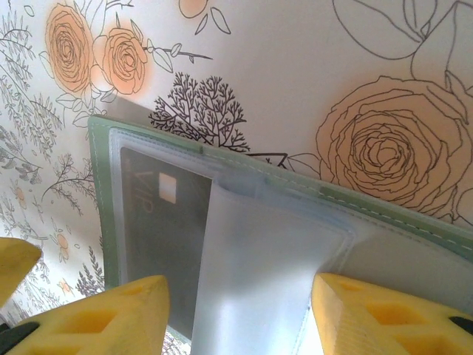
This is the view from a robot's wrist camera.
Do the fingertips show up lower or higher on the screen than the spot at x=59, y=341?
Higher

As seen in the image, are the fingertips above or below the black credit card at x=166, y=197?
Below

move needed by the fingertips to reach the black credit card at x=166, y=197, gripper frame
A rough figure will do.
Left by 29mm, up by 17mm, forward by 29mm

